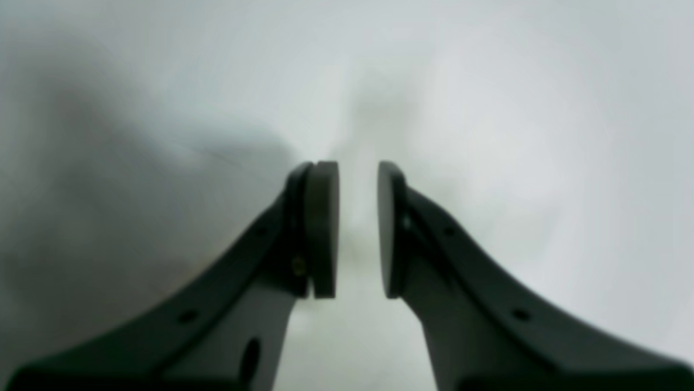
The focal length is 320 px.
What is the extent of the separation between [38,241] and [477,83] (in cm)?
24.1

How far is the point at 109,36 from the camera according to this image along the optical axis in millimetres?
166

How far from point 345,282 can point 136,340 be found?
0.122m

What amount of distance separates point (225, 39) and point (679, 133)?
28.4 cm

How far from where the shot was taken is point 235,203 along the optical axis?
165 millimetres

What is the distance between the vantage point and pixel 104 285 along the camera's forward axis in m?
0.154

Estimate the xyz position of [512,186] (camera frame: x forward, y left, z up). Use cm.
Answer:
(18.2, -9.5, 0.5)

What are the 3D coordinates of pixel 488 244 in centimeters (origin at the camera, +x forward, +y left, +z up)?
(17.7, -7.9, -2.7)

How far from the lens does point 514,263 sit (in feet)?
0.581

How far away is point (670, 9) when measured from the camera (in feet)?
0.685

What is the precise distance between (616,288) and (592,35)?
157mm

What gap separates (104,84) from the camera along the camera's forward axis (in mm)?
164

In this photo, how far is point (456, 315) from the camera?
0.067 m

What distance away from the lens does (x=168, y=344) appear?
1.96 inches

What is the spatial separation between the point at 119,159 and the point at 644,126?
0.998 feet

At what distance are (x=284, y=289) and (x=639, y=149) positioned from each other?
23.3cm

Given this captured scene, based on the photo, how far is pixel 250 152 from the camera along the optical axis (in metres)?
0.168

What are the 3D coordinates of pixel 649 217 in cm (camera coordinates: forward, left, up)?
(19.1, -18.7, -1.4)
